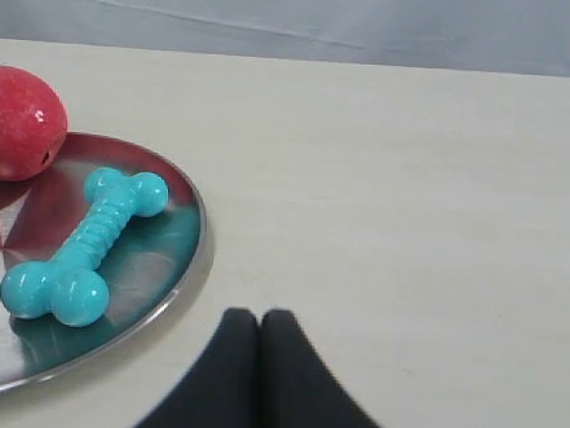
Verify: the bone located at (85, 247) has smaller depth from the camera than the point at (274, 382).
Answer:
no
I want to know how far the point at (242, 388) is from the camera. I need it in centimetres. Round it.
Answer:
9
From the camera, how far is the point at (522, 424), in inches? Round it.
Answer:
13
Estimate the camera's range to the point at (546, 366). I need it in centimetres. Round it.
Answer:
36
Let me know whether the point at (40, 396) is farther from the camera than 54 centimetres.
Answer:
no
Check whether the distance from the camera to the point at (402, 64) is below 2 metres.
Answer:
yes
